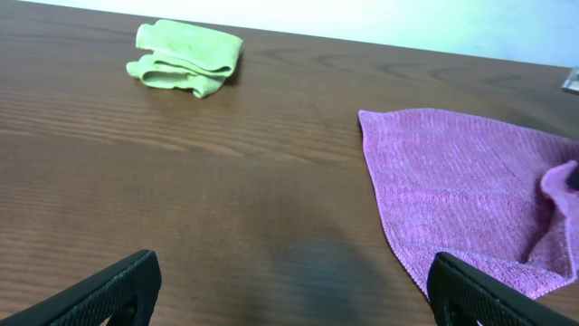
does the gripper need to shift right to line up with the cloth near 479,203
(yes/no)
yes
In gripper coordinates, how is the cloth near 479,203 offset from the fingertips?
right 195 millimeters, down 98 millimeters, forward 183 millimeters
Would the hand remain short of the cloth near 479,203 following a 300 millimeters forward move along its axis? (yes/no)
no
